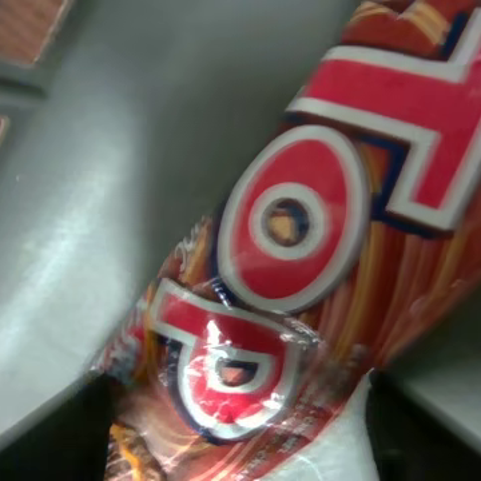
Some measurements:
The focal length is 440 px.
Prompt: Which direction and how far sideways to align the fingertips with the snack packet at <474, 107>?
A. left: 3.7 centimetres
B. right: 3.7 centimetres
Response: B

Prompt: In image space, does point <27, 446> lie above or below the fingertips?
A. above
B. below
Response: B

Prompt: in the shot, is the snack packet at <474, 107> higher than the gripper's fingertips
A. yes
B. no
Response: A

